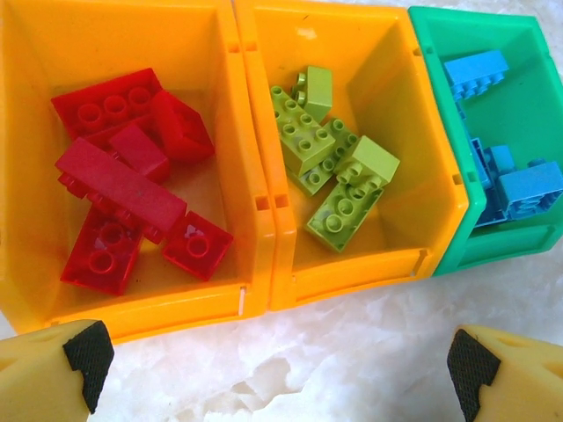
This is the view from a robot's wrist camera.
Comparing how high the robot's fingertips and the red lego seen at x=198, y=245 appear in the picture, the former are lower.
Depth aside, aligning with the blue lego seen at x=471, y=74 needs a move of 15.0 centimeters right and 5.3 centimeters up.
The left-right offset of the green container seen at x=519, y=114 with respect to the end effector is 20.1 centimeters right.
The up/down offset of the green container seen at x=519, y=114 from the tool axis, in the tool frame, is 2.1 centimeters up.
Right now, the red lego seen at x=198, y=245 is 12.7 centimeters from the gripper tips.
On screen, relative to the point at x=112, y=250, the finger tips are lower.
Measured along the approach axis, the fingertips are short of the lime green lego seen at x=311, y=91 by 19.3 centimeters.
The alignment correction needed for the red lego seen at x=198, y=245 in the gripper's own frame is 4.9 centimeters left and 3.8 centimeters down.
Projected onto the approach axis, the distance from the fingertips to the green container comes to 22.5 centimeters.
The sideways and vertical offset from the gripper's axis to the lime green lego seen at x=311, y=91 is 2.4 centimeters right and 4.2 centimeters up.
